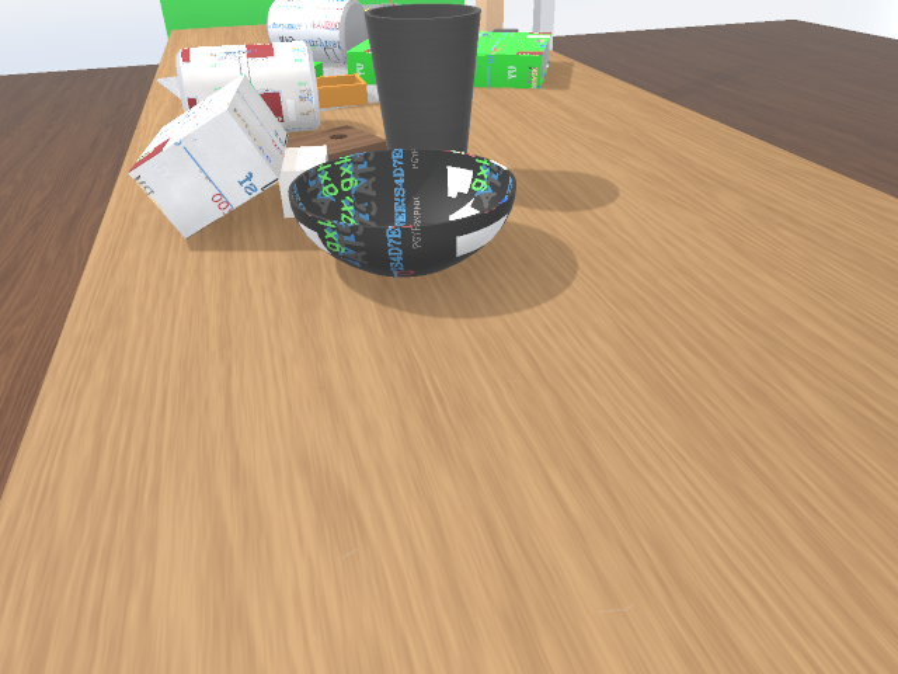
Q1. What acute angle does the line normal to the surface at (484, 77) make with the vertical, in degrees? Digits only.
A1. 90

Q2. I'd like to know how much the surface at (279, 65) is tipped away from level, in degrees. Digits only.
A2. 48

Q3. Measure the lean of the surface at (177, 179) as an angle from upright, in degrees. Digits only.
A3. 0

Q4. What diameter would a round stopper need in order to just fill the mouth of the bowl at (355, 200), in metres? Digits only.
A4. 0.122

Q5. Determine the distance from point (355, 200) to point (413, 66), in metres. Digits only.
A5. 0.094

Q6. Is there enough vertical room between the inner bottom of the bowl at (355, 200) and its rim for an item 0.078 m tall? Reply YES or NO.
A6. NO.

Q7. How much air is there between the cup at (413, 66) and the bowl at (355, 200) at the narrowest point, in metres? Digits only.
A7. 0.036

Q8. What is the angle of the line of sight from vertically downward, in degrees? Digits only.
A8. 58

